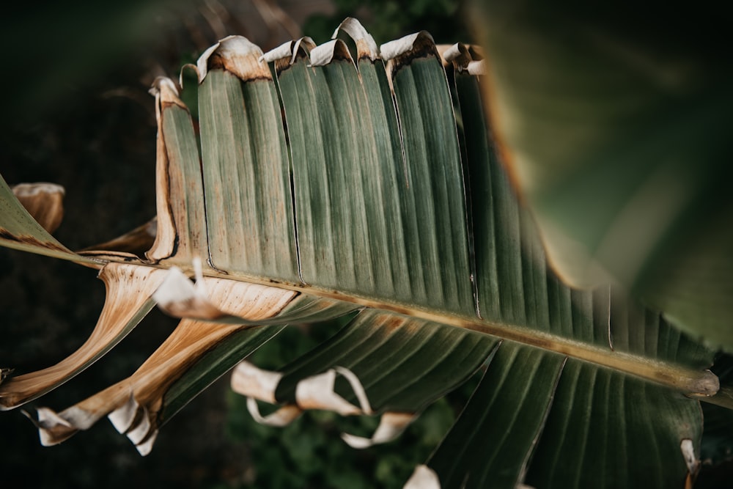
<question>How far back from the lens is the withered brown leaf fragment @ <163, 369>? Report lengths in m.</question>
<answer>0.803m</answer>
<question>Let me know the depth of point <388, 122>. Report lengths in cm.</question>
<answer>85.8cm</answer>
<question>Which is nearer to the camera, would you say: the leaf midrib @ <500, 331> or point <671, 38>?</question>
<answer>Point <671, 38></answer>
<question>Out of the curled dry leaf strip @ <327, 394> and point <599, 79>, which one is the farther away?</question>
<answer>The curled dry leaf strip @ <327, 394></answer>
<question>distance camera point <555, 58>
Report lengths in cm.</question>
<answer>50.2cm</answer>
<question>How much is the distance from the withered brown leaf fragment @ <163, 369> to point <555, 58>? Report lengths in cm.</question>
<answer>51.2cm</answer>
